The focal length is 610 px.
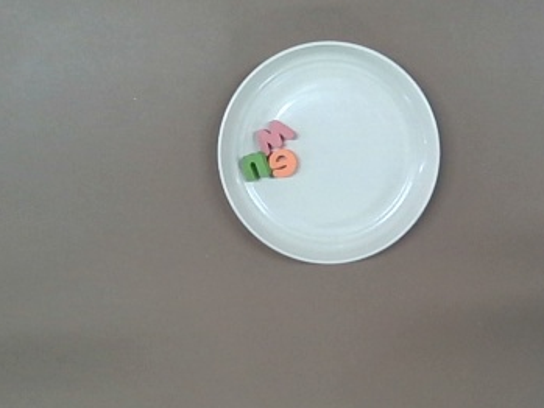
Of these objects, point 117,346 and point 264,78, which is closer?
point 264,78

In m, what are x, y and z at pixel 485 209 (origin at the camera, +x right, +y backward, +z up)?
(0.202, -0.557, -0.005)

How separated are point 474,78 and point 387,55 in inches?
3.25

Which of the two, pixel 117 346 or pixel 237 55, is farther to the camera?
pixel 117 346

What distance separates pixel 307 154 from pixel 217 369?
0.770ft

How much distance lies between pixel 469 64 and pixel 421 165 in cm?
10.2

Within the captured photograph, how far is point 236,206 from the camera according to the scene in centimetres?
55.4

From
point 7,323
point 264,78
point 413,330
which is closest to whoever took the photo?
point 264,78

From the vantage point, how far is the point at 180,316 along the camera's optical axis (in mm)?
602

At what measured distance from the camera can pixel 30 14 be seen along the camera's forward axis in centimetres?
56.9

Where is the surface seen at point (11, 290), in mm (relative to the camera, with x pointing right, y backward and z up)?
(-256, -613, -86)

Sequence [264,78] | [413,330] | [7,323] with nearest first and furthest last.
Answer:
[264,78] < [413,330] < [7,323]

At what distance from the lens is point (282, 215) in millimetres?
569

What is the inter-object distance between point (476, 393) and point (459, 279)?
0.397 feet

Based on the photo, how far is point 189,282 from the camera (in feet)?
1.95

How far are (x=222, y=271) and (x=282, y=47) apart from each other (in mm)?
219

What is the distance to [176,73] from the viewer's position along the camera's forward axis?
0.56 meters

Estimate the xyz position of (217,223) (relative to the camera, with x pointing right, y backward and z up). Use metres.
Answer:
(-0.051, -0.584, -0.019)

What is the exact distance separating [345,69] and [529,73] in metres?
0.17

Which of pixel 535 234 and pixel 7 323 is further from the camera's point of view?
pixel 7 323

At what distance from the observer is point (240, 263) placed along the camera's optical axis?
588 millimetres

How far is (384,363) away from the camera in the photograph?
23.22 inches

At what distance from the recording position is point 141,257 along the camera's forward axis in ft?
1.96
